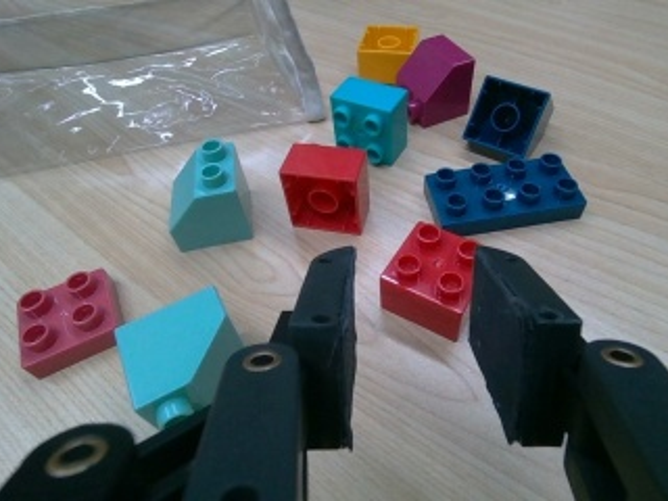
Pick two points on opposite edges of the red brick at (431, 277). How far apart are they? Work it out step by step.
Real span ≈ 3.5 cm
Edges: (413, 320), (450, 233)
Span in the image = √((450 - 413)² + (320 - 233)²) = 95 px
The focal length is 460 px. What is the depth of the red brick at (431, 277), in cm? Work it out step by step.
Depth = focal length · real span / span in the image = 460 · 3.5 / 95 = 16.9 cm
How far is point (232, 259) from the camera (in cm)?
19.0
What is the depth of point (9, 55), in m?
0.31
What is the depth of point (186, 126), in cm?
24.9
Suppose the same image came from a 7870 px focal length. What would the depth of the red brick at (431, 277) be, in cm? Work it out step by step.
Depth = focal length · real span / span in the image = 7870 · 3.5 / 95 = 289.9 cm
